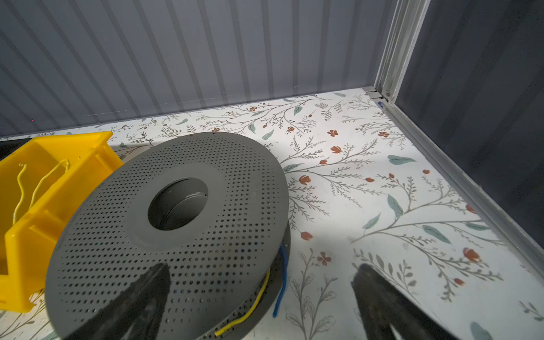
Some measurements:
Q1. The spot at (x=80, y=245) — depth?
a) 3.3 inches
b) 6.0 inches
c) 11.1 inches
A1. b)

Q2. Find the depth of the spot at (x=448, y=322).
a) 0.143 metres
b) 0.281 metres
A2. a)

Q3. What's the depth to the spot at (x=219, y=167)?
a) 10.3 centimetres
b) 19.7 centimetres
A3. b)

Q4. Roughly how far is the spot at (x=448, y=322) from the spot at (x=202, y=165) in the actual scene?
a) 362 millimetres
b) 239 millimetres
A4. b)

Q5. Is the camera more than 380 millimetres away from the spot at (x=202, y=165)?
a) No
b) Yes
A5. a)

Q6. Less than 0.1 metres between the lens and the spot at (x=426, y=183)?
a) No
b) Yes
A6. a)

